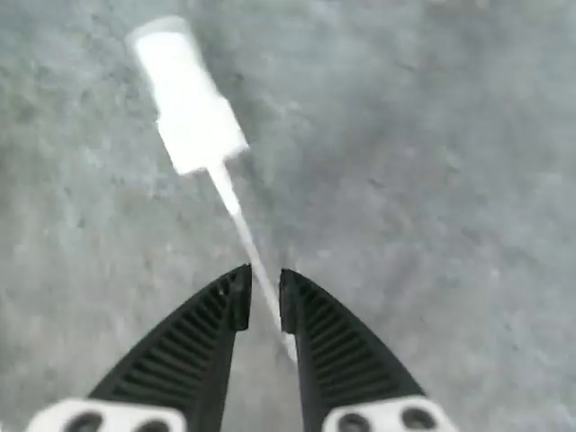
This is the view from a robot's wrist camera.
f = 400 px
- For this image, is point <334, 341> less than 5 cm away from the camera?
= No
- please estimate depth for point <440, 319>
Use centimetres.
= 16.3
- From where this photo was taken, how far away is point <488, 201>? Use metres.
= 0.152
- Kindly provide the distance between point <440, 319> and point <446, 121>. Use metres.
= 0.078
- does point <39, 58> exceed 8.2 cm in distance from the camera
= Yes
